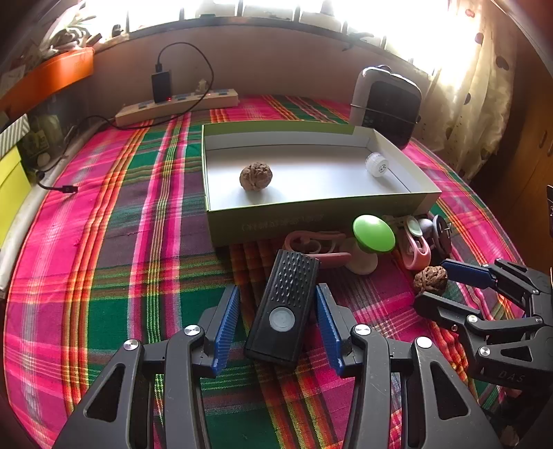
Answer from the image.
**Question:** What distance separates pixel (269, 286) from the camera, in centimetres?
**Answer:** 11.1 centimetres.

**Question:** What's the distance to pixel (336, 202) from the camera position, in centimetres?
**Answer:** 14.4 centimetres.

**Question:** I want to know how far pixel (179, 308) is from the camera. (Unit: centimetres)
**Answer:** 11.6 centimetres.

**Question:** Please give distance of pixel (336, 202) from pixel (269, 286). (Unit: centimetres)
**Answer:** 7.5 centimetres.

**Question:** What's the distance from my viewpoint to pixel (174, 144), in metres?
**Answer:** 0.242 metres.

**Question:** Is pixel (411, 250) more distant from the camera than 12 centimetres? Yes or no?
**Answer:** Yes.

